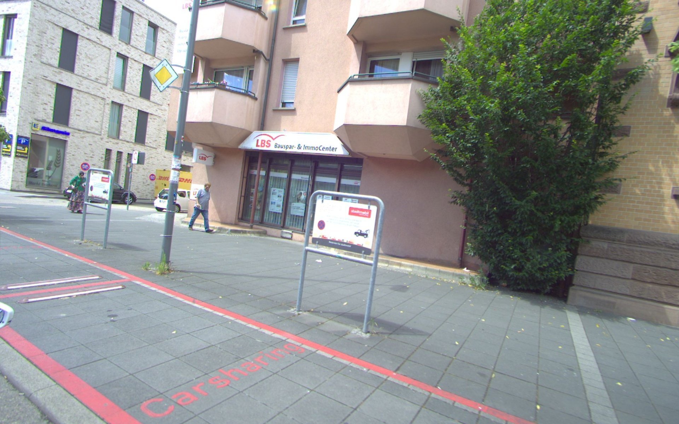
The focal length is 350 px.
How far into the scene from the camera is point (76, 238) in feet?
27.1

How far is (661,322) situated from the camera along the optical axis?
6.29 metres

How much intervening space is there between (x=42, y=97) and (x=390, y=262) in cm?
2502

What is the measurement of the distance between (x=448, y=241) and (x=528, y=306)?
3244 millimetres

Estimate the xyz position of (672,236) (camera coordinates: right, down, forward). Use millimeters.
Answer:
(6029, 262, 6350)

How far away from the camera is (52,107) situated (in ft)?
73.3

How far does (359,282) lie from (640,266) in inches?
208

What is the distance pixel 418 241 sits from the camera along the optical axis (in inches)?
394

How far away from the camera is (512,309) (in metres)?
6.21

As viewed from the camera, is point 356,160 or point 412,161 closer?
point 412,161

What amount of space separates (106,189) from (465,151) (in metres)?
7.96

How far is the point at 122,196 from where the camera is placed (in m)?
23.1

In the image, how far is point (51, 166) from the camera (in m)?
22.6

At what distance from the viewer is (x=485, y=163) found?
7.49m

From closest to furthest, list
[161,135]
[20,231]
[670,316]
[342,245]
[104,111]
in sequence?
1. [342,245]
2. [670,316]
3. [20,231]
4. [104,111]
5. [161,135]

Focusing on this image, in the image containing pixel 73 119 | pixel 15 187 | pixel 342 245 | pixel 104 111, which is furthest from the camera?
pixel 104 111

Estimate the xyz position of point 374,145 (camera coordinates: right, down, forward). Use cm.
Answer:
(90, -200, 949)

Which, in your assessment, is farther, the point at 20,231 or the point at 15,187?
the point at 15,187

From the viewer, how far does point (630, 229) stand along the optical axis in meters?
6.70

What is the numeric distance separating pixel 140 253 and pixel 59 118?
855 inches

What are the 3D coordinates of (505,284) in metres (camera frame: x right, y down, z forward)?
(3.87, 1.42, 8.24)

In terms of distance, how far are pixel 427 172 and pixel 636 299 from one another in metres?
5.35
